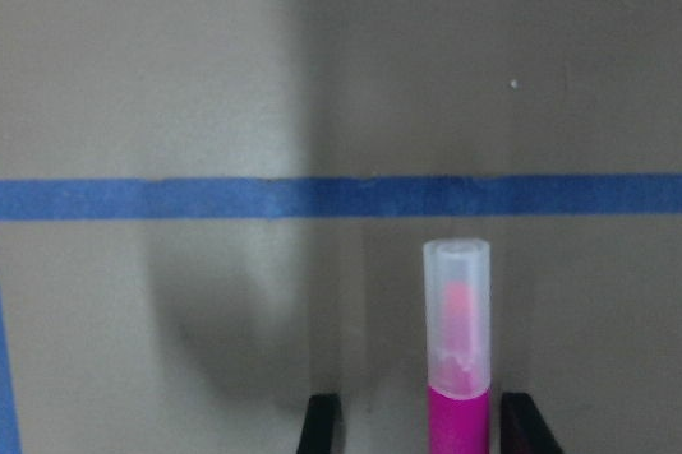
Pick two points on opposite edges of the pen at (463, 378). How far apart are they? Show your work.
Real size ≈ 1.5 cm
Opposite edges: (428, 380), (490, 378)
Size in the image = √((490 − 428)² + (380 − 378)²) = 62 px
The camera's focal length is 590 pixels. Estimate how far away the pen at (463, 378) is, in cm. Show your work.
Distance = focal length × real size ÷ size in the image = 590 × 1.5 ÷ 62 = 14.3 cm
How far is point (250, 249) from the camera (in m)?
0.145
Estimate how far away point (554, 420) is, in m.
0.158
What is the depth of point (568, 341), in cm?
15.4
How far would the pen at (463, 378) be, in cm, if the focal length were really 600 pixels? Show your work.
Distance = focal length × real size ÷ size in the image = 600 × 1.5 ÷ 62 = 14.5 cm
